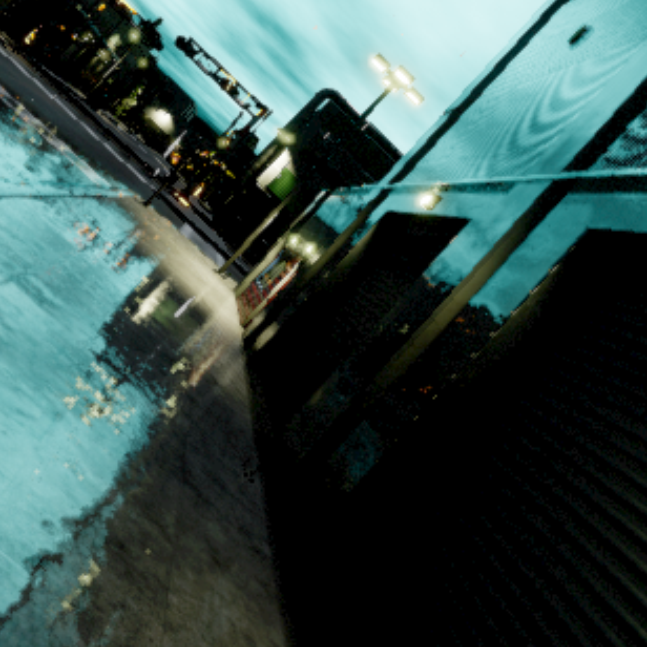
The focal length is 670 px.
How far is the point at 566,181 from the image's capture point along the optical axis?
7.53 metres

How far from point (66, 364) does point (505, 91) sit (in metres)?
11.1

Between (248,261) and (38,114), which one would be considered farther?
(248,261)

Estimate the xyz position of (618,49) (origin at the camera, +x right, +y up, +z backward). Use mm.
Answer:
(4442, 4178, -9945)

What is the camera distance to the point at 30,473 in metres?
4.38

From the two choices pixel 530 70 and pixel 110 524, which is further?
pixel 530 70

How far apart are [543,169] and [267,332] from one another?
8.32m

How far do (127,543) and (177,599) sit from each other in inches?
19.3

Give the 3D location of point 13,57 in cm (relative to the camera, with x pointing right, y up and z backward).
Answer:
(-2028, 1739, -4069)

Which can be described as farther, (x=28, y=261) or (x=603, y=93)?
(x=603, y=93)

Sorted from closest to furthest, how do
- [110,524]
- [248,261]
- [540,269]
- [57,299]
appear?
[110,524], [540,269], [57,299], [248,261]

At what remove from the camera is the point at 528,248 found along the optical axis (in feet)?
25.0

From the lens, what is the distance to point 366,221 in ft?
50.7

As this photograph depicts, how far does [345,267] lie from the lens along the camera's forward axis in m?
14.7

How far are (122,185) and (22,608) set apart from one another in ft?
84.7

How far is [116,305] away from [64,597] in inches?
243

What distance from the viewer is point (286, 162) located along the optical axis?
56875 mm

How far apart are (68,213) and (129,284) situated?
7.14ft

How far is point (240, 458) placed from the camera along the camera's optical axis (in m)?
8.27

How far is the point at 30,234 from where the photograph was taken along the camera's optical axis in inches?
349

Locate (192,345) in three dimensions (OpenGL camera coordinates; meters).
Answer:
(-2.21, -0.30, -11.25)

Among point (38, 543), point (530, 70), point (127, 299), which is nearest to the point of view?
point (38, 543)

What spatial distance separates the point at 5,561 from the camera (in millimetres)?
3570
